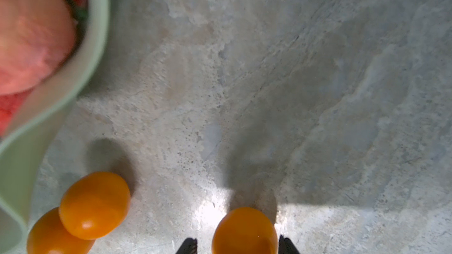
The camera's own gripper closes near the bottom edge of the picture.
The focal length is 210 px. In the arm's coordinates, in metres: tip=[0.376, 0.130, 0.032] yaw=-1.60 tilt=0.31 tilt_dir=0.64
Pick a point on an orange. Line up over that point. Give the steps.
Orange: at (244, 238)
Where the gripper would land: (233, 249)
Offset right in the picture ~ 0.004 m
Offset up in the picture ~ 0.005 m
Picture right, in the arm's axes = (cos(yaw), sin(yaw)) = (cos(-1.60), sin(-1.60)) = (-0.029, -1.000)
Picture up, in the arm's axes = (-sin(yaw), cos(yaw)) = (1.000, -0.029)
Move = offset right * picture right + offset up * picture up = 0.004 * (-0.029, -1.000) + 0.005 * (1.000, -0.029) = (0.005, -0.004) m
New position = tip + move = (0.376, 0.130) + (0.005, -0.004) = (0.381, 0.126) m
Distance to move = sqrt(0.005**2 + (-0.004)**2) = 0.006 m
Lined up to begin with (within 0.02 m)? 0.006 < 0.02, so yes
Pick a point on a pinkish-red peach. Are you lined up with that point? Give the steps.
Pinkish-red peach: at (2, 32)
Where the gripper would land: (233, 249)
Offset right in the picture ~ -0.044 m
Offset up in the picture ~ 0.080 m
Picture right, in the arm's axes = (cos(yaw), sin(yaw)) = (cos(-1.60), sin(-1.60)) = (-0.029, -1.000)
Picture up, in the arm's axes = (-sin(yaw), cos(yaw)) = (1.000, -0.029)
Move = offset right * picture right + offset up * picture up = -0.044 * (-0.029, -1.000) + 0.080 * (1.000, -0.029) = (0.081, 0.042) m
New position = tip + move = (0.376, 0.130) + (0.081, 0.042) = (0.457, 0.172) m
Distance to move = sqrt(0.081**2 + 0.042**2) = 0.091 m
Lined up (within 0.02 m)? 0.091 >= 0.02, so no
